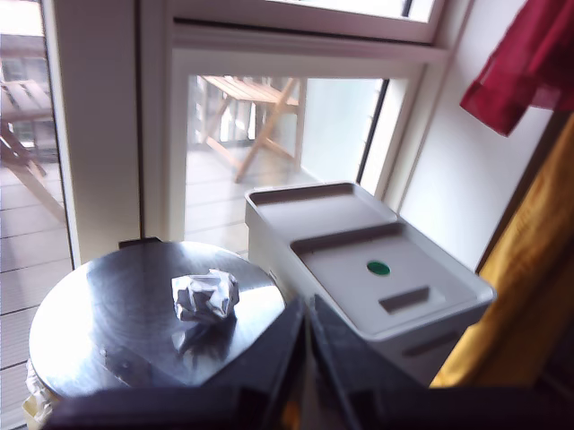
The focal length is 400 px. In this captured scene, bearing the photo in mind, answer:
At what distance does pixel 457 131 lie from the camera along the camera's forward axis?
41.80 inches

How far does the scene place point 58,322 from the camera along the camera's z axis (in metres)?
0.437

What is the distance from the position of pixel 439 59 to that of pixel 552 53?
412 millimetres

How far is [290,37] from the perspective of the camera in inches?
29.67

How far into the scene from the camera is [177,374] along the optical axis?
0.401 meters

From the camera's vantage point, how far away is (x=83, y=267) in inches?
20.52

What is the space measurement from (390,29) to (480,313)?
0.666 m

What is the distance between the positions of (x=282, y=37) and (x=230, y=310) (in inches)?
20.54

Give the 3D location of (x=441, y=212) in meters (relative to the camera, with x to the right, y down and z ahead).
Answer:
(0.402, -0.029, 1.130)

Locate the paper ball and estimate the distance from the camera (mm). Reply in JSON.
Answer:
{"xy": [205, 296], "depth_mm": 446}

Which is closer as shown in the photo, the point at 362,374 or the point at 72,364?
the point at 362,374

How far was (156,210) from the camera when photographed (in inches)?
28.97

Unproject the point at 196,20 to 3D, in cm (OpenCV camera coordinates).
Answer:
(-16.0, -32.6, 65.2)

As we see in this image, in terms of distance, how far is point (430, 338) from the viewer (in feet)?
1.776

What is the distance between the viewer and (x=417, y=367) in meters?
0.579

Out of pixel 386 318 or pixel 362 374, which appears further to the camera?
pixel 386 318

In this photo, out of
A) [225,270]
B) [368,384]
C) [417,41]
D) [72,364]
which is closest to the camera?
[368,384]

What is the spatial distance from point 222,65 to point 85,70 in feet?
0.753

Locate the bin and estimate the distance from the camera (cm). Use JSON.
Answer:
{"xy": [359, 305], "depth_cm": 51.7}
